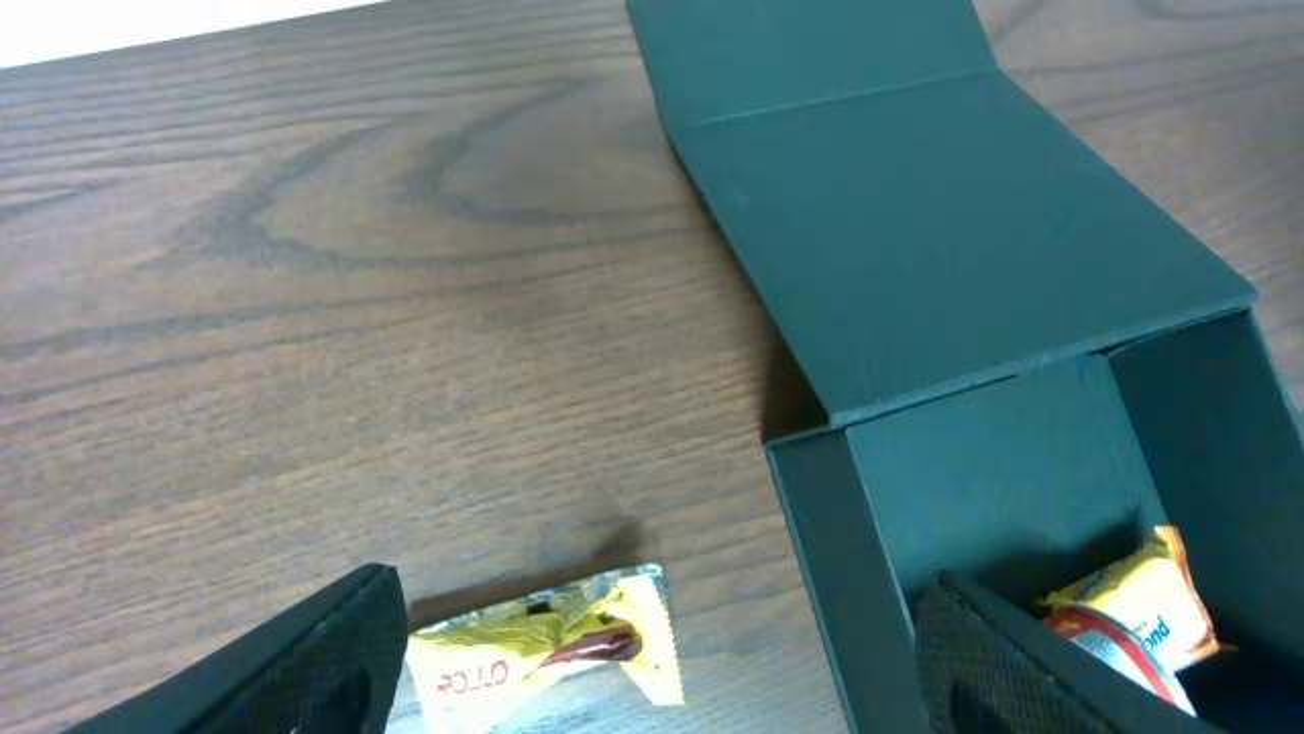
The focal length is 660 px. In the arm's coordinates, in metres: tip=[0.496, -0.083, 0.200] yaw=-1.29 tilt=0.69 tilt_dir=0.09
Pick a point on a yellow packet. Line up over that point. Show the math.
Yellow packet: at (496, 653)
Where the gripper would land: (577, 544)
Gap right in the image ≈ -0.031 m
Gap up in the image ≈ -0.039 m
Image right, in the arm's axes = (cos(yaw), sin(yaw)) = (cos(-1.29), sin(-1.29)) = (0.277, -0.961)
Image up, in the arm's axes = (-sin(yaw), cos(yaw)) = (0.961, 0.277)
Move = gap right × image right + gap up × image up = -0.031 × (0.277, -0.961) + (-0.039) × (0.961, 0.277) = (-0.046, 0.019) m
Target = tip + move = (0.496, -0.083) + (-0.046, 0.019) = (0.450, -0.064) m
Length of the move = √((-0.046)² + 0.019²) = 0.050 m
Lined up to begin with (within 0.02 m)? 0.050 ≥ 0.02, so no
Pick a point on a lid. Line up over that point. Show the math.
Lid: at (958, 255)
Where the gripper would land: (577, 544)
Gap right in the image ≈ 0.155 m
Gap up in the image ≈ 0.122 m
Image right, in the arm's axes = (cos(yaw), sin(yaw)) = (cos(-1.29), sin(-1.29)) = (0.277, -0.961)
Image up, in the arm's axes = (-sin(yaw), cos(yaw)) = (0.961, 0.277)
Move = gap right × image right + gap up × image up = 0.155 × (0.277, -0.961) + 0.122 × (0.961, 0.277) = (0.160, -0.115) m
Target = tip + move = (0.496, -0.083) + (0.160, -0.115) = (0.656, -0.198) m
Length of the move = √(0.160² + (-0.115)²) = 0.197 m
Lined up to begin with (within 0.02 m)? 0.197 ≥ 0.02, so no
